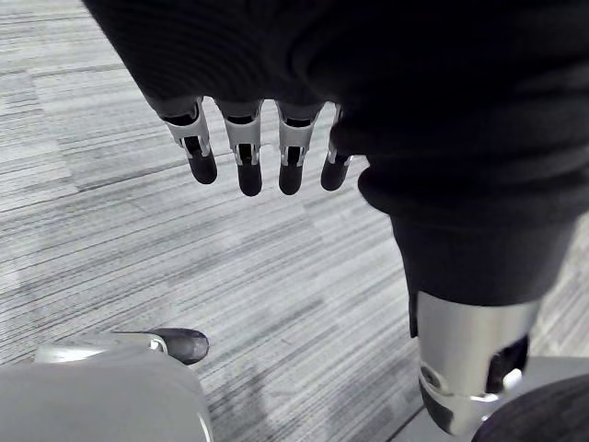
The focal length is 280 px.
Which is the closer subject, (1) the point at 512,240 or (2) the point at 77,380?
(1) the point at 512,240

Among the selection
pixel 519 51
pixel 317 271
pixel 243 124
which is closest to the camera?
pixel 519 51

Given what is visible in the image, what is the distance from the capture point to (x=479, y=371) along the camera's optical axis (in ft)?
0.30

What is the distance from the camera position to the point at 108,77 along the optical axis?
0.64 m

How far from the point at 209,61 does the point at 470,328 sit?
0.10 meters

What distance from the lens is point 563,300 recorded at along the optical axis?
0.97 m

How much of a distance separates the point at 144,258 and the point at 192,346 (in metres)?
0.20

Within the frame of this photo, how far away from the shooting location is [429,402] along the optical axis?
0.396 feet

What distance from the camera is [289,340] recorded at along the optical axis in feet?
1.94

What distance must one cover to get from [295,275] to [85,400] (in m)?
0.47

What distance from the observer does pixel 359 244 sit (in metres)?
0.74

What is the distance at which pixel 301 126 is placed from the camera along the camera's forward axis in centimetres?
14.2

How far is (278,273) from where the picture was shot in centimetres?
63.3

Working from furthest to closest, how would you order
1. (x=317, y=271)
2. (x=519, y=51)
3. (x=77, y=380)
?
1. (x=317, y=271)
2. (x=77, y=380)
3. (x=519, y=51)

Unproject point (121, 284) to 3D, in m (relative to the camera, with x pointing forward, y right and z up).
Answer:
(0.520, -0.336, -0.104)

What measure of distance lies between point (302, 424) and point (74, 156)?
70.0 cm

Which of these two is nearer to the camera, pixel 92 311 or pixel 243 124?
pixel 243 124

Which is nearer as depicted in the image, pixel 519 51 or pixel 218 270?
pixel 519 51

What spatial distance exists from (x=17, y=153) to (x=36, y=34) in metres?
0.31

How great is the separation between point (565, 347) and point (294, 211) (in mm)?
990

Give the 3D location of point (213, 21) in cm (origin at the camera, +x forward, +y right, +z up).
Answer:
(5.0, -1.6, 3.7)

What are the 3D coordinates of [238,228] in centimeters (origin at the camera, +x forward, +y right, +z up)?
(63.7, -14.4, 0.1)

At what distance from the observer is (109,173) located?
574 mm
